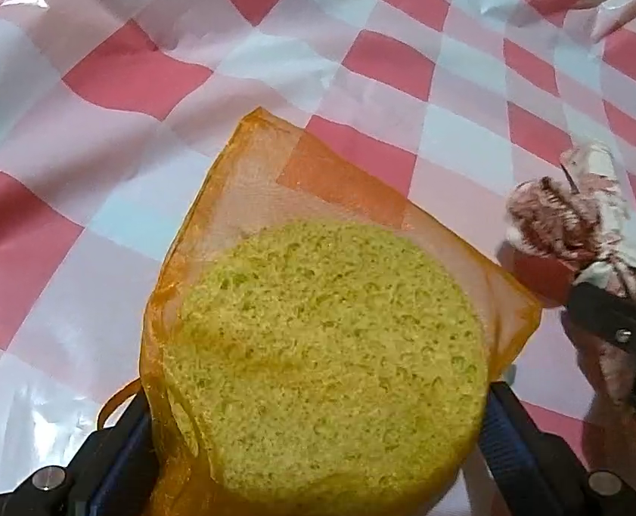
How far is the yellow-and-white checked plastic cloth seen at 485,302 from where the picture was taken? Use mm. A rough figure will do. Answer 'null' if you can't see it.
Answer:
null
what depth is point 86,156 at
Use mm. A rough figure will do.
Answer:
167
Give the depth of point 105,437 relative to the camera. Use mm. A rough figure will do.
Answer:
86
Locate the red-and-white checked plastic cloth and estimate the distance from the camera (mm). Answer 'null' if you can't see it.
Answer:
183,73, 211 millimetres
